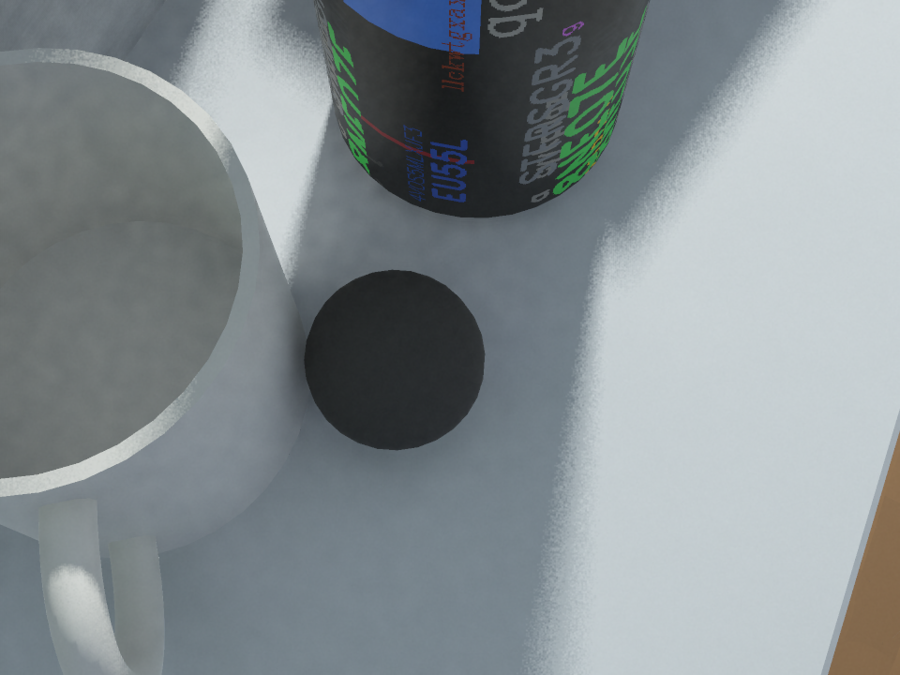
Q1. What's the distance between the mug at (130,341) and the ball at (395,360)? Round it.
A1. The ball at (395,360) lies at a distance from the mug at (130,341) of about 8 cm.

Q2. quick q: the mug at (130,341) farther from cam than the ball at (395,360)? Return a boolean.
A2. true

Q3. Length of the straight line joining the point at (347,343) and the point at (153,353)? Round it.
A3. The real-world distance between the point at (347,343) and the point at (153,353) is approximately 6 cm.

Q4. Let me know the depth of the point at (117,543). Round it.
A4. The distance from the camera to the point at (117,543) comes out to 23 cm.

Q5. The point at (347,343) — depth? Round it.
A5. In camera coordinates, the point at (347,343) has a depth of 23 cm.

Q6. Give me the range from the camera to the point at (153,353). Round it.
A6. The distance between the lens and the point at (153,353) is 27 cm.

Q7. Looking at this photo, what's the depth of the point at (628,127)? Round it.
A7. The point at (628,127) lies at roughly 29 cm from the camera.

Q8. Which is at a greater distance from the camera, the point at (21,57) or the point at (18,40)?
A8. Comparing the point at (21,57) with the point at (18,40), the object at greater depth is the point at (18,40).

